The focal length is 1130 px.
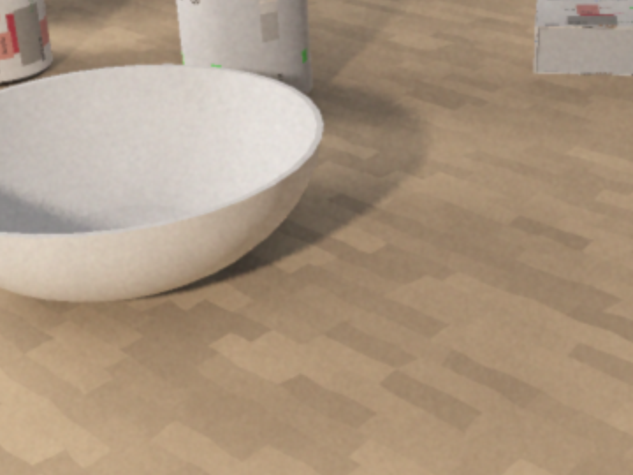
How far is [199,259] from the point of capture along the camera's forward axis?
0.441 metres

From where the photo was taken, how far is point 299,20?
64.1 centimetres

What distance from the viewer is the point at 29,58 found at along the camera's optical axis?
0.721m

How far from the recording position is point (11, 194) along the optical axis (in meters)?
0.544

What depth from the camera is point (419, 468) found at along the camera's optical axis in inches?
14.89

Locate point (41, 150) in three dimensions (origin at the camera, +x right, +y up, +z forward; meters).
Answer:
(-0.136, 0.043, 0.563)

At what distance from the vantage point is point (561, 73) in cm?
69.1

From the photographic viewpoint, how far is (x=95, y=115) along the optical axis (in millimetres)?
575

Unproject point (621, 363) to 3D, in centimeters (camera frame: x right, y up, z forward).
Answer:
(11.4, -4.7, 42.2)

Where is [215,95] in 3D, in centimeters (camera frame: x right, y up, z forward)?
(-5.1, 7.2, 56.9)

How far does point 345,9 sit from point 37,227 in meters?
0.374

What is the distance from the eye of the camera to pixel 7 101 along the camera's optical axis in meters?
0.555

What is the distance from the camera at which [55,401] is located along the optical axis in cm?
42.3
